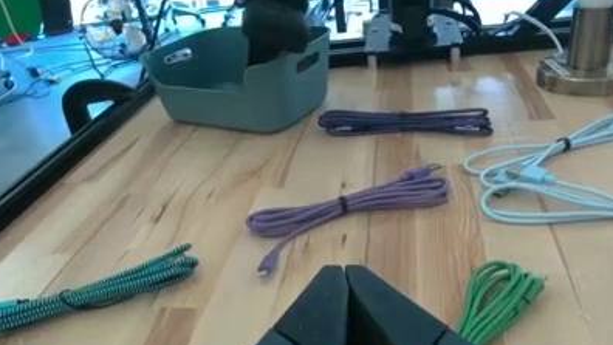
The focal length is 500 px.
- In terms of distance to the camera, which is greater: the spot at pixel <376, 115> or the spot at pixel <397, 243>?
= spot at pixel <376, 115>
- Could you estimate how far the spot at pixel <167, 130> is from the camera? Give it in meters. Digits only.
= 0.588
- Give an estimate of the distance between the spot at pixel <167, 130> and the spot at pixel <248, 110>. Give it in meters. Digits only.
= 0.121
